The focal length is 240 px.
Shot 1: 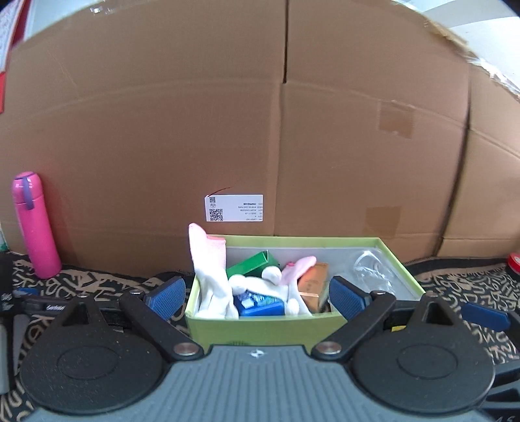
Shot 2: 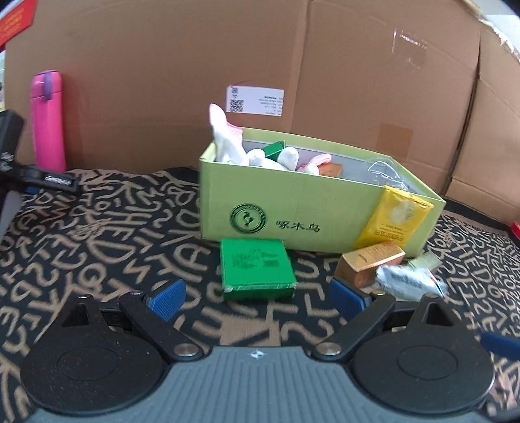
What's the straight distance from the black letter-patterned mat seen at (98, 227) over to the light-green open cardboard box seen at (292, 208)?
22.2 cm

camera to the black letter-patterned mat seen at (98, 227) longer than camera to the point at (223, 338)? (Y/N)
Y

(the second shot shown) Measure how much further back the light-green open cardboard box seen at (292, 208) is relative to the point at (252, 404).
18.6 cm

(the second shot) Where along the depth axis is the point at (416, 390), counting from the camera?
3.7 cm

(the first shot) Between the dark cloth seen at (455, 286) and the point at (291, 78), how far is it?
48.2 cm

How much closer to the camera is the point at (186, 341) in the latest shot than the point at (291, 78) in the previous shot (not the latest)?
19.5 cm

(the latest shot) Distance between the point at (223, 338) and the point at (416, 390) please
14.8 cm

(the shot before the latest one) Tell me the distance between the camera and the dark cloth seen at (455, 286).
35.1 cm

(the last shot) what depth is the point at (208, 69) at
28.9 cm

